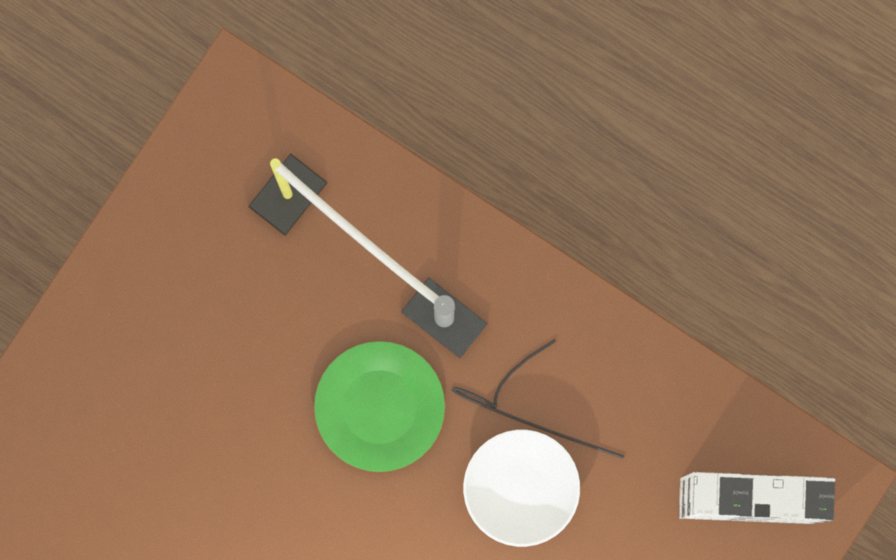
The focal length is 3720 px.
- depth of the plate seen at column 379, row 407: 5.3 meters
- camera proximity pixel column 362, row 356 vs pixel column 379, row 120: pixel column 362, row 356
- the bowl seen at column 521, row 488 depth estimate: 5.3 meters
